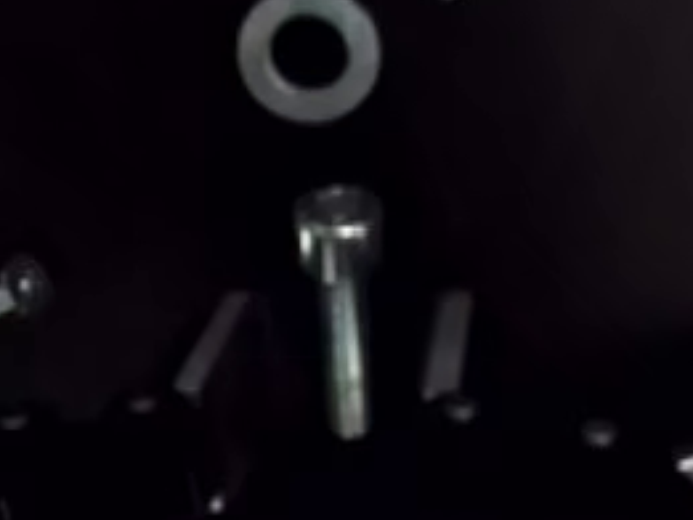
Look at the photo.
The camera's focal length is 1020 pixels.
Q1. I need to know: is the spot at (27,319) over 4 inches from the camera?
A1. yes

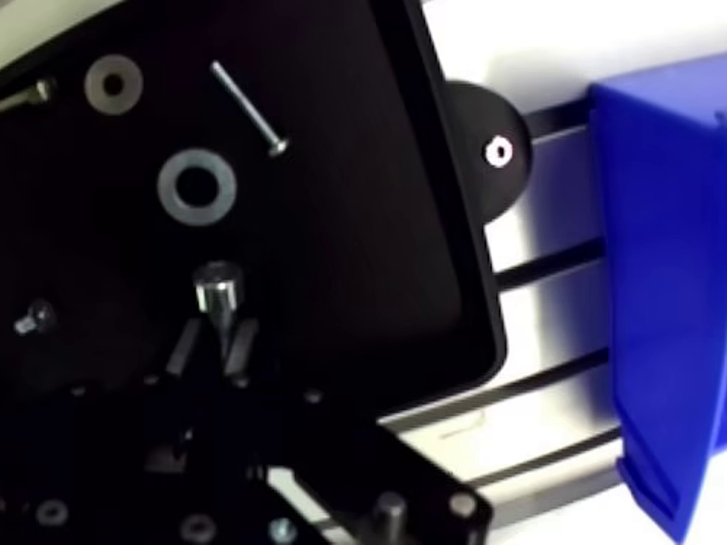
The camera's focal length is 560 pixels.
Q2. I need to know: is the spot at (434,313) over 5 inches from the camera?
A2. yes

